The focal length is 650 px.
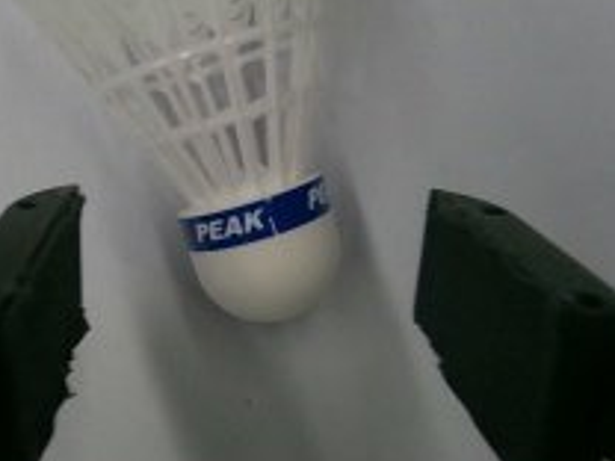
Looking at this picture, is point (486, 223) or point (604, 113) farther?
point (604, 113)

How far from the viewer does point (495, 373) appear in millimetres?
83

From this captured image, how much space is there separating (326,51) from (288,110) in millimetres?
40

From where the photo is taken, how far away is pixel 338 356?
133 millimetres

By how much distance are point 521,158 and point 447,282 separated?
62mm

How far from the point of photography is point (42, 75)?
12.9 centimetres

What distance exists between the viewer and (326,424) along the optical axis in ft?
0.431

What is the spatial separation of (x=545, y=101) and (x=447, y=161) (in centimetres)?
2.6

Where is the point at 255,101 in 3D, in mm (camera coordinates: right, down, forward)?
(-8, -21, 103)

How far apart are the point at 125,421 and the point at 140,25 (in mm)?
76

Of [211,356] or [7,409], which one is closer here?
[7,409]

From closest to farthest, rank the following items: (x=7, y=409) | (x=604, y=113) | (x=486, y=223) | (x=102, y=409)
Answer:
(x=7, y=409) → (x=486, y=223) → (x=102, y=409) → (x=604, y=113)

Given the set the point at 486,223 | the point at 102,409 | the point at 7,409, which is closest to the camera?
the point at 7,409

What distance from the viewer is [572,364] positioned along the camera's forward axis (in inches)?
2.87

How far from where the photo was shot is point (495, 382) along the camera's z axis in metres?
0.083

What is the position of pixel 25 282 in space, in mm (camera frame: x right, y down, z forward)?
(-31, 6, 68)

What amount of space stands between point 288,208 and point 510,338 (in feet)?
0.142

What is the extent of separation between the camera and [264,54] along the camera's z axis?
99mm

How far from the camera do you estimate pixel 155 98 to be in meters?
0.101

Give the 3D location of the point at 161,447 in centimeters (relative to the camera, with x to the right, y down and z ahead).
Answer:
(-2.9, 4.2, 12.5)

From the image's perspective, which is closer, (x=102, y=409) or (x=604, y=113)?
(x=102, y=409)

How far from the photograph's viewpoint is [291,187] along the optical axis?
0.111 m

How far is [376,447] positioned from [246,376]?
28 mm
